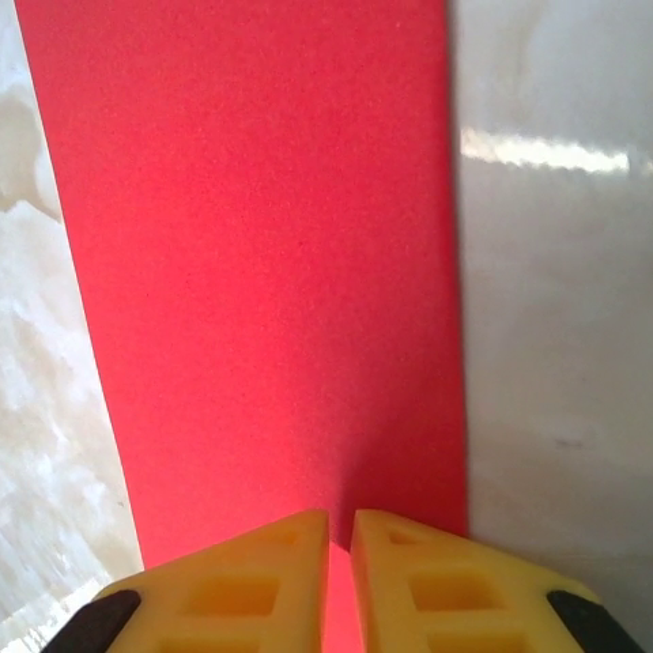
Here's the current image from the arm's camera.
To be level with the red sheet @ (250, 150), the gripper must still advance 19 mm.
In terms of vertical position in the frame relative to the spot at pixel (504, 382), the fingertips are further down.
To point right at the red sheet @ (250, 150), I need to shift 15 mm to the left and 62 mm up.
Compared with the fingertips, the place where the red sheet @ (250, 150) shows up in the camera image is higher.
